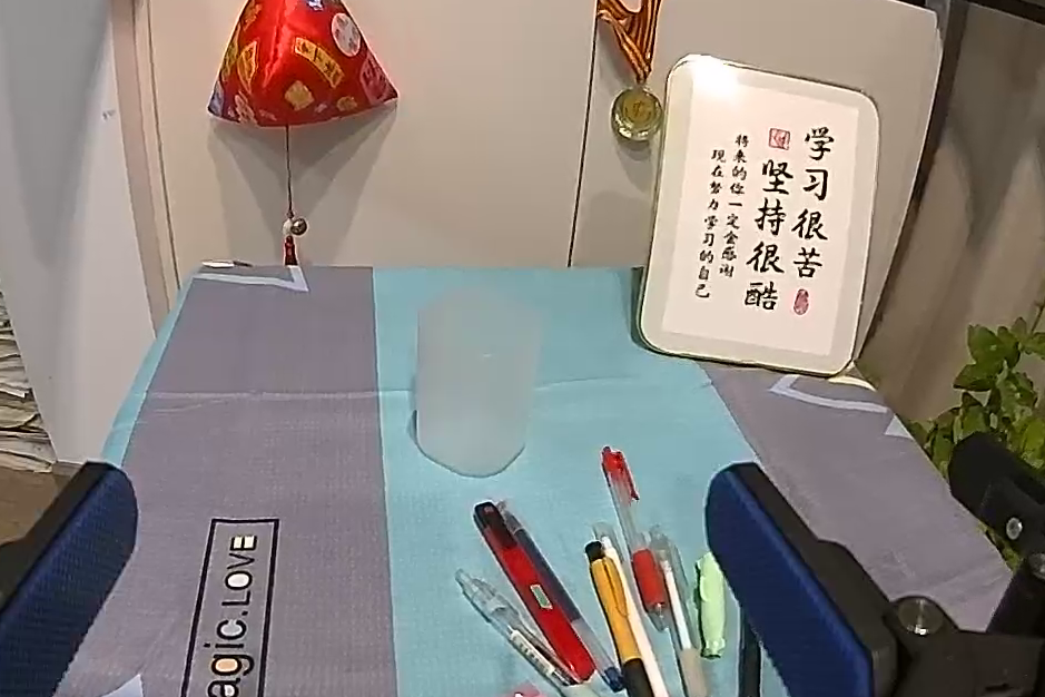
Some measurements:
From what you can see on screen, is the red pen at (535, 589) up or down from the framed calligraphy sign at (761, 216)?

down

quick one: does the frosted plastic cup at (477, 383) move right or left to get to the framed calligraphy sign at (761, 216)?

right

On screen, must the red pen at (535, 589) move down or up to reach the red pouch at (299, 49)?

up

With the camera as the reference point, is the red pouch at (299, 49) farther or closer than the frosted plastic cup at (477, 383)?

farther

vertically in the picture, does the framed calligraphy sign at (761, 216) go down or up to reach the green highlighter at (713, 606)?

down

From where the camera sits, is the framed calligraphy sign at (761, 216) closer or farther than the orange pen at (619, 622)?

farther

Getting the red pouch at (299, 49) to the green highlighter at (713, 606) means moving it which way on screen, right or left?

right

